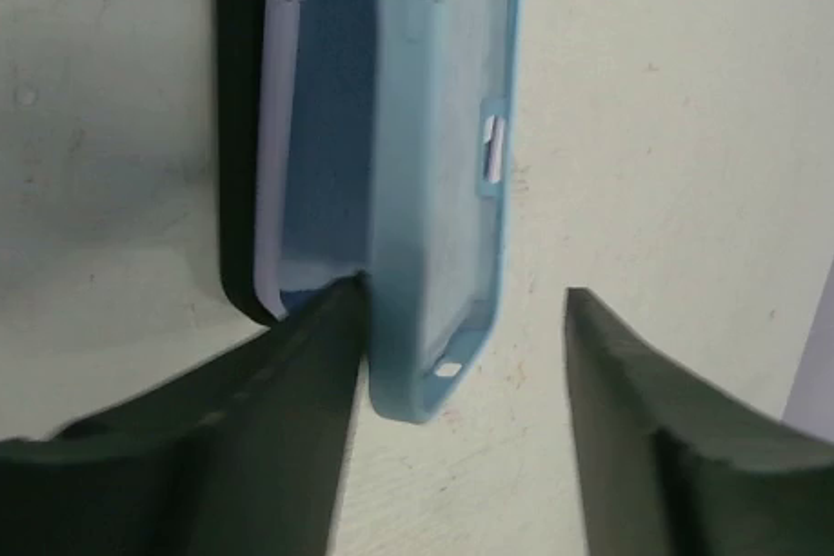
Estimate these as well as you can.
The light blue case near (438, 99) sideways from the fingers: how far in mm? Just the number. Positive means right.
-3
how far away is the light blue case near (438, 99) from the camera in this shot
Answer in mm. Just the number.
124
